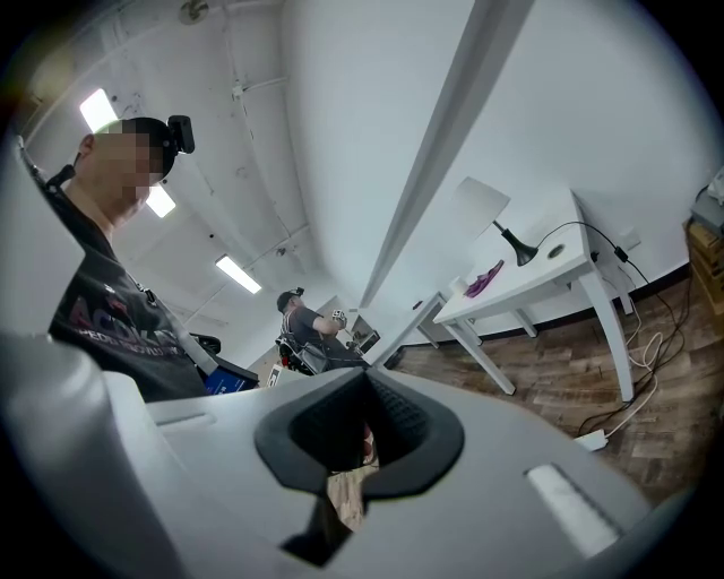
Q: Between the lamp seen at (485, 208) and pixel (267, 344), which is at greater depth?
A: pixel (267, 344)
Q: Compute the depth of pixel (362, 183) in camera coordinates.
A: 130.7 centimetres
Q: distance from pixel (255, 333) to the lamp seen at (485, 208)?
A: 475.3 centimetres
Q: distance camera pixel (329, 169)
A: 148.6 centimetres
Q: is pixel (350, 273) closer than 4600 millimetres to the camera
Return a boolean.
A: true
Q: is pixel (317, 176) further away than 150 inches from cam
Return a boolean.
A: false
